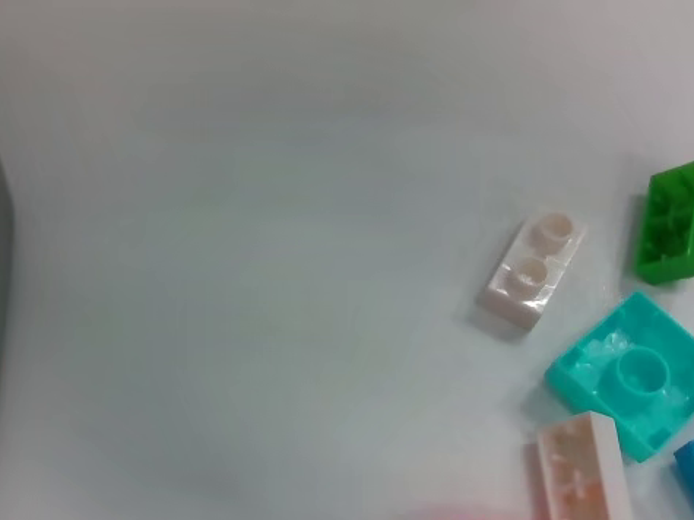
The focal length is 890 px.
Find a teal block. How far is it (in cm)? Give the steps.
Location: (637, 371)
Edges: (591, 331), (682, 422)
Apparent size = sqrt((682 - 591)^2 + (422 - 331)^2) = 129 px
Actual size ≈ 3.0 cm
Depth = focal length * actual size / apparent size = 890 * 3.0 / 129 = 20.7 cm
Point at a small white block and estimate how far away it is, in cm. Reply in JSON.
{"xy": [579, 449], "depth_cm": 21.0}
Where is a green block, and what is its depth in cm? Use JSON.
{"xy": [672, 244], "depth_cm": 23.4}
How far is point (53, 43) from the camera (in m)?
0.270
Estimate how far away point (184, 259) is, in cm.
24.2
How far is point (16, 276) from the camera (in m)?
0.239
